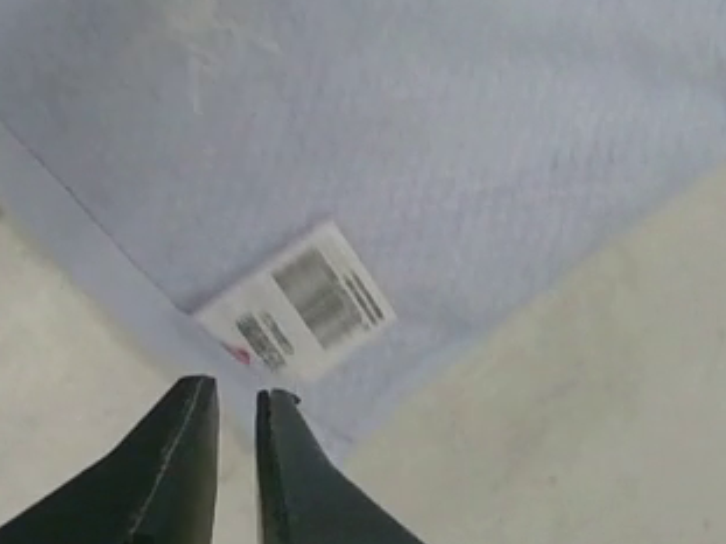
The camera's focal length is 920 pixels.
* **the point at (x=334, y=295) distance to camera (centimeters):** 24
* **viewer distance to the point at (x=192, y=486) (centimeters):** 10
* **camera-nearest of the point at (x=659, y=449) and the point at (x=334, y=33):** point at (x=334, y=33)
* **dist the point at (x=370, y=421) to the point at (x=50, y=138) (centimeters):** 12
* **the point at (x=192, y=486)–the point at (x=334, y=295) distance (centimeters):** 13
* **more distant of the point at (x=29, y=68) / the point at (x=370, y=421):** point at (x=370, y=421)
